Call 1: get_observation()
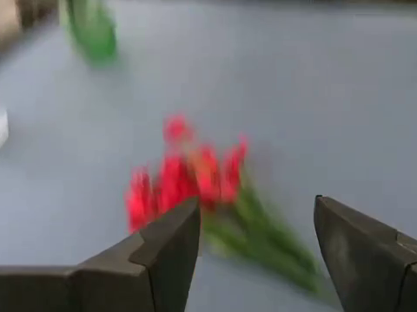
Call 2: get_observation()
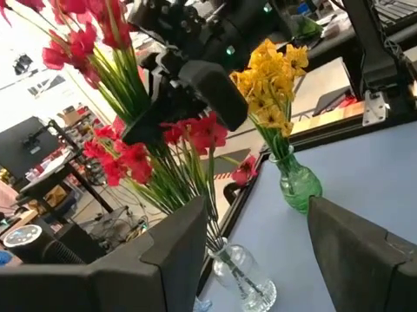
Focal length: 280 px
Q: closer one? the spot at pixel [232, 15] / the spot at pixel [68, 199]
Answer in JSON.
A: {"answer": "spot at pixel [232, 15]"}
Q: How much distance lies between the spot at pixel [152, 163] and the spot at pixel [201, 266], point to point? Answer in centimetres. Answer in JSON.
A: {"answer_cm": 22.3}
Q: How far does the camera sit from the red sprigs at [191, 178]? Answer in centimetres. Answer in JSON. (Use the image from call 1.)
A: {"answer_cm": 30.1}
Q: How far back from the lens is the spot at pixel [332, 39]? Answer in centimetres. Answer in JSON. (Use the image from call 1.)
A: {"answer_cm": 44.4}
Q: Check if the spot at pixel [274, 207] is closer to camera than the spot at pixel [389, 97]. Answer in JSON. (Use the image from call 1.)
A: {"answer": true}
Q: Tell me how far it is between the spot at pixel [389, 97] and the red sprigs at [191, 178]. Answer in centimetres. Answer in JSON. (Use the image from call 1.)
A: {"answer_cm": 27.7}
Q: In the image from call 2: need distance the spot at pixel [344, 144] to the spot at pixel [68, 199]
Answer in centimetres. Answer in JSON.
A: {"answer_cm": 382.1}
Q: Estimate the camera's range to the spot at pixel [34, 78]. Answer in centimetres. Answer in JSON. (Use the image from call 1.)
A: {"answer_cm": 49.5}
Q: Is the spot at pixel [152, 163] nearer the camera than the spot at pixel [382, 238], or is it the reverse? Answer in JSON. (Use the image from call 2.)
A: {"answer": "spot at pixel [382, 238]"}
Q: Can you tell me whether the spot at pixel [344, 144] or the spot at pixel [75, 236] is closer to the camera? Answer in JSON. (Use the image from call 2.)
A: {"answer": "spot at pixel [344, 144]"}
